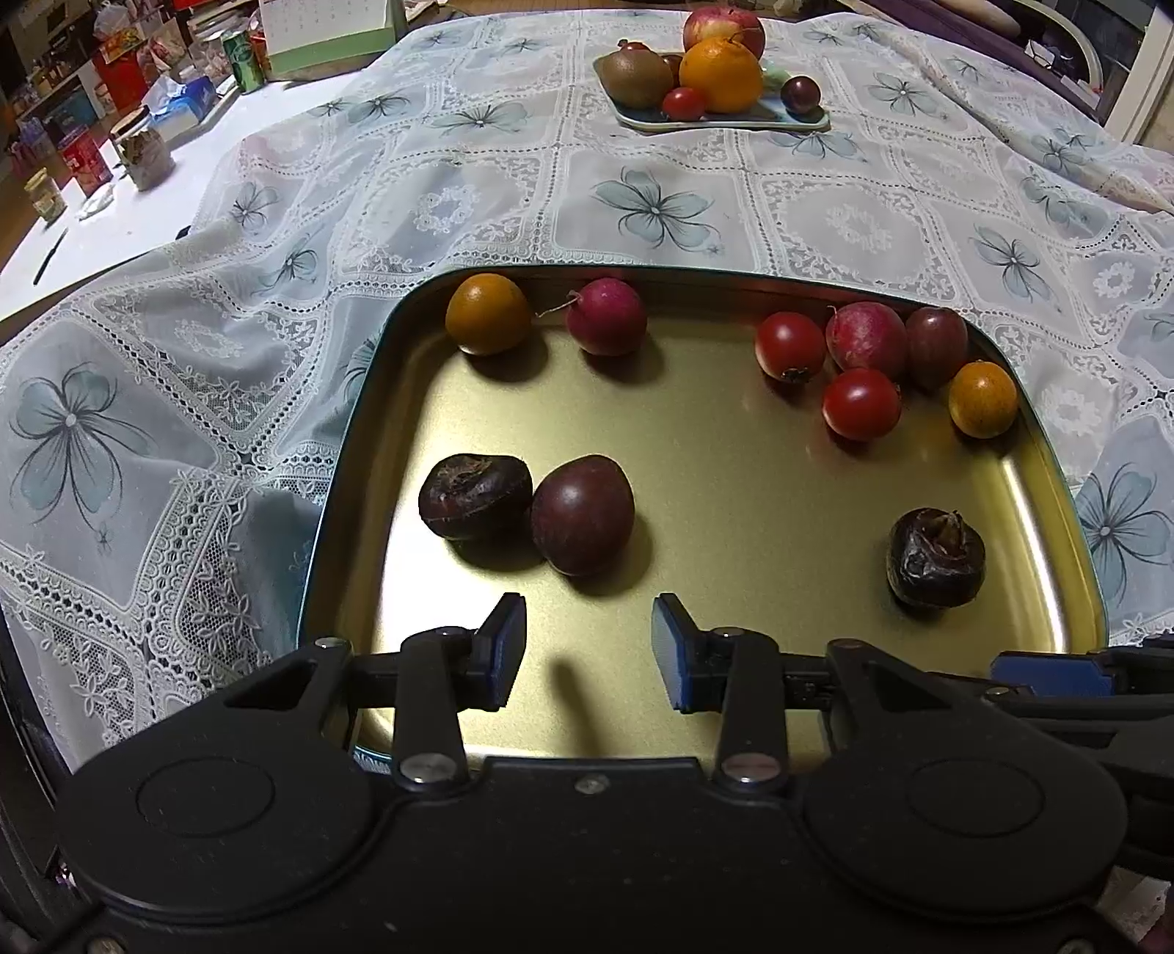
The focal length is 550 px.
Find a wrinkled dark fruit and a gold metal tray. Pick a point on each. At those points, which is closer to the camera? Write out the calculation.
Wrinkled dark fruit: at (475, 496), depth ≈ 18.3 cm
Gold metal tray: at (734, 514), depth ≈ 21.6 cm
Comparison: 18.3 < 21.6
Closer: wrinkled dark fruit
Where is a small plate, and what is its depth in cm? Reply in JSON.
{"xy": [715, 118], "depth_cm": 36.5}
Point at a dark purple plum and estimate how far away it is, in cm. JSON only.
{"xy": [581, 514], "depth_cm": 18.3}
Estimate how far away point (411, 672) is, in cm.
8.5
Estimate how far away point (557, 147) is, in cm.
32.3
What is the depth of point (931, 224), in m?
0.297
